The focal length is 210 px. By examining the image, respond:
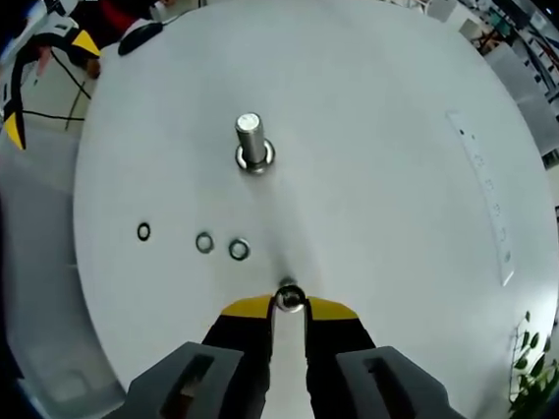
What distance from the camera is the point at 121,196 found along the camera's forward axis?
187 millimetres

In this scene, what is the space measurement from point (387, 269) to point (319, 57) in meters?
0.28

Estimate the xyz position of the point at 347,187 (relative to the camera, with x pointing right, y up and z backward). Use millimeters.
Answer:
(65, 21, -191)

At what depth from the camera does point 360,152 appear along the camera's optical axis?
0.654 feet

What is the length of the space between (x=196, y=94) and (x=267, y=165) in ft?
0.46

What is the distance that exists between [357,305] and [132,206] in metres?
0.25

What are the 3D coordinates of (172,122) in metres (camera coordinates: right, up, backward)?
(-0.125, 0.101, -0.206)

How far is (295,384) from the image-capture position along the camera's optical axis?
5.93 inches

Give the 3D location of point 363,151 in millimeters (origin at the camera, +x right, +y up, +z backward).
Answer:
(88, 60, -200)

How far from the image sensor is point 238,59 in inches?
9.00

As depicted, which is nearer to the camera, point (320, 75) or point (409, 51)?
point (320, 75)

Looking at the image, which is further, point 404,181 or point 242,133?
point 404,181

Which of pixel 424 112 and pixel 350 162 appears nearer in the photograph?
pixel 350 162

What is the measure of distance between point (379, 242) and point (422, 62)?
360mm

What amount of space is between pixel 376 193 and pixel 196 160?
0.600 feet

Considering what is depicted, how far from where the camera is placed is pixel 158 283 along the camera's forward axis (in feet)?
0.56

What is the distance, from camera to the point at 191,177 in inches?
7.55

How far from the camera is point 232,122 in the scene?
0.672 ft

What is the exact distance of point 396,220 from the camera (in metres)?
0.18

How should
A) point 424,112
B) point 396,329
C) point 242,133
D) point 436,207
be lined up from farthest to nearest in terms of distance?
point 424,112 > point 436,207 > point 396,329 > point 242,133

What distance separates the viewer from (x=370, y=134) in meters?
0.20

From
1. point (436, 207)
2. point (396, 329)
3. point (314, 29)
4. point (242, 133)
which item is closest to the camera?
point (242, 133)

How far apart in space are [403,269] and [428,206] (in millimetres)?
78
